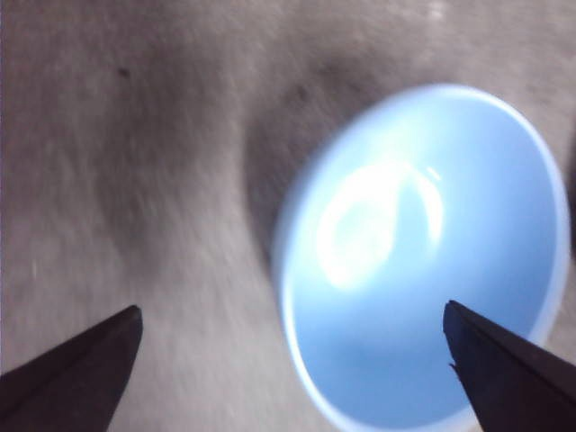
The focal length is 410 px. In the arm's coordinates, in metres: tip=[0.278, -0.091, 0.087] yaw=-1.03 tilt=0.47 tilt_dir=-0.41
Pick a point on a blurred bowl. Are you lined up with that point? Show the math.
Blurred bowl: at (418, 257)
Going straight down, the gripper lands at: (284, 304)
Error right in the picture ≈ 0.097 m
Error up in the picture ≈ -0.001 m
Picture right, in the arm's axes = (cos(yaw), sin(yaw)) = (cos(-1.03), sin(-1.03)) = (0.515, -0.857)
Picture up, in the arm's axes = (-sin(yaw), cos(yaw)) = (0.857, 0.515)
Move = error right × picture right + error up × picture up = 0.097 × (0.515, -0.857) + (-0.001) × (0.857, 0.515) = (0.049, -0.084) m
New position = tip + move = (0.278, -0.091) + (0.049, -0.084) = (0.327, -0.175) m
Distance to move = √(0.049² + (-0.084)²) = 0.097 m
Lined up (within 0.02 m)? 0.097 ≥ 0.02, so no
